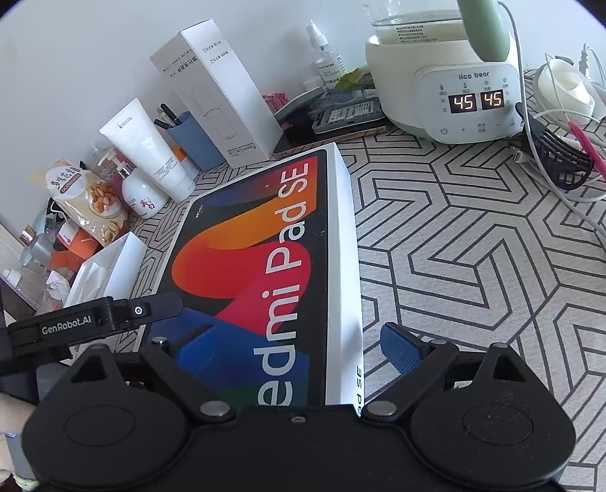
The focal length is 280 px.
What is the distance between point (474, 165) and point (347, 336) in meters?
0.196

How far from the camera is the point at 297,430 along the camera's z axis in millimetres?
51

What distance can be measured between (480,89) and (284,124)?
0.292 meters

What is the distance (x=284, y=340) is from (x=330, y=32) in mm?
407

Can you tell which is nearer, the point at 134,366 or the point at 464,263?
the point at 134,366

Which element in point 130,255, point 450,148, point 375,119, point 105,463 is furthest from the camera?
point 130,255

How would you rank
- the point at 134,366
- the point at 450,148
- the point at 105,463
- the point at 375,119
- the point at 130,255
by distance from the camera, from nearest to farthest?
the point at 105,463 → the point at 134,366 → the point at 450,148 → the point at 375,119 → the point at 130,255

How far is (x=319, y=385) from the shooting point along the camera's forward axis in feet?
0.399

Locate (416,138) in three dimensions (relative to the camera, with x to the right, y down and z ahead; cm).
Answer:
(12.8, -13.4, 26.3)

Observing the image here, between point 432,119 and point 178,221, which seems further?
point 178,221

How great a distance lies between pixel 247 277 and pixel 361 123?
0.239 m

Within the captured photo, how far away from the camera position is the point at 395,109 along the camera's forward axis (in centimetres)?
23.7

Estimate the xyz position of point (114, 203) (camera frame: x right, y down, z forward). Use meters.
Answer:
(-0.353, -0.116, 0.455)

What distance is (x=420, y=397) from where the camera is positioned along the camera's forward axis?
0.061 meters

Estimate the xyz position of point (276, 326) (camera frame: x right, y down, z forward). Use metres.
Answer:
(-0.012, 0.035, 0.153)

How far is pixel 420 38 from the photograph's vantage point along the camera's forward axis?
0.161 metres

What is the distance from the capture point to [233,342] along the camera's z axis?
16.1cm

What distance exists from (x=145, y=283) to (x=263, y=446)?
34.6cm

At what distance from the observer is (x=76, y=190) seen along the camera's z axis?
1.207 ft

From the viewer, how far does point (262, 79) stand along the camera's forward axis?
376 mm

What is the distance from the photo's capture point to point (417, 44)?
0.159 meters

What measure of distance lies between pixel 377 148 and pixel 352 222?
0.403 ft

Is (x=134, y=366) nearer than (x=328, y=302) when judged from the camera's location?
Yes
